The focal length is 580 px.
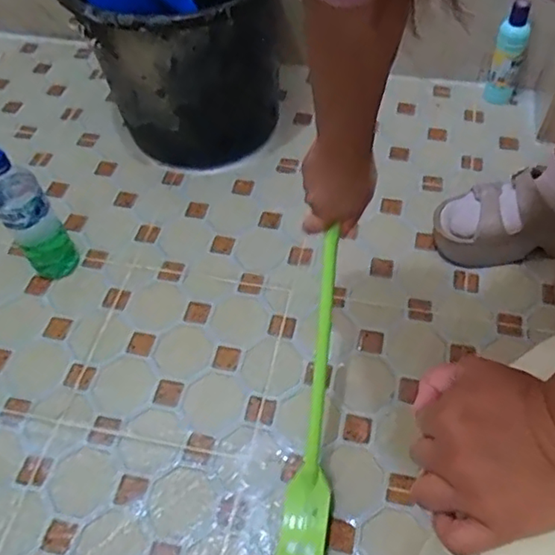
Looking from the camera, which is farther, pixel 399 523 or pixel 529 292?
pixel 529 292

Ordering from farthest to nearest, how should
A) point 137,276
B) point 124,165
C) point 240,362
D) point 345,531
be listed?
point 124,165
point 137,276
point 240,362
point 345,531

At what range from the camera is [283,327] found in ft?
2.667

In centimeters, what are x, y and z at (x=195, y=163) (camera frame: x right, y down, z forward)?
(-13.8, -19.2, 98.1)

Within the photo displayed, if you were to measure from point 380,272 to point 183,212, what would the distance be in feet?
1.090

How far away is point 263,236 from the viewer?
2.977 ft

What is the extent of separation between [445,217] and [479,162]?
19.7cm

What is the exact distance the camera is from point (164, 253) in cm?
90.4

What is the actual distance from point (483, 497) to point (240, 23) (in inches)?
27.39

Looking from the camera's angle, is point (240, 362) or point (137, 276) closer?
point (240, 362)

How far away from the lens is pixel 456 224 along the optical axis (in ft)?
2.711

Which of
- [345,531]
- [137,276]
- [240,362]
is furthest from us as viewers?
[137,276]

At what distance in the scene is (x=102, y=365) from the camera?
2.630 feet

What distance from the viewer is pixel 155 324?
833 millimetres

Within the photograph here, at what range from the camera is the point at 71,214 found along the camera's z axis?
3.120 ft

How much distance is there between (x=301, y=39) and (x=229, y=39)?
0.990 feet

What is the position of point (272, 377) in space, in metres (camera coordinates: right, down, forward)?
(-0.006, 0.130, 0.776)

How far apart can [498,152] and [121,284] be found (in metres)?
0.658

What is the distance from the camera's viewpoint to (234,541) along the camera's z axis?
668 mm

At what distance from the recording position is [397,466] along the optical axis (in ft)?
2.294

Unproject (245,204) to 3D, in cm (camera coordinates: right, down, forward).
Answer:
(-5.1, -12.0, 94.7)

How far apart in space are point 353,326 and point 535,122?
1.762ft

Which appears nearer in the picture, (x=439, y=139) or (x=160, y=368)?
(x=160, y=368)
